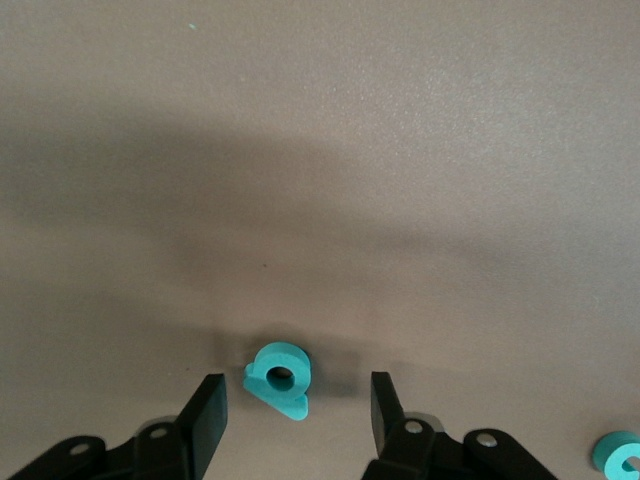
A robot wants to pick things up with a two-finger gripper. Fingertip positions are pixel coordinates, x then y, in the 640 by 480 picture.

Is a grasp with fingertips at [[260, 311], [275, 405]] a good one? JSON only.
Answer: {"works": false, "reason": "finger_hits_object"}

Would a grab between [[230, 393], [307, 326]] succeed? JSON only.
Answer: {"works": true}

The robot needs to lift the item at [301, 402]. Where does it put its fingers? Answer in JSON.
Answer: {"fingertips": [[253, 413], [322, 333]]}

